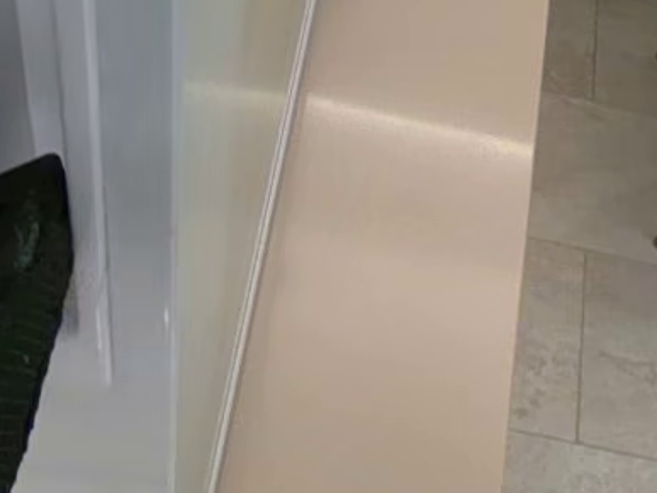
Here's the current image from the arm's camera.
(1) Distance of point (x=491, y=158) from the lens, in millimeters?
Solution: Approx. 449 mm
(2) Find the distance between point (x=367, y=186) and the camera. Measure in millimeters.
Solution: Approx. 430 mm
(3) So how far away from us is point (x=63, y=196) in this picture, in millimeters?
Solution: Approx. 131 mm
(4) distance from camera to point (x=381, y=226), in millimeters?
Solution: Approx. 418 mm
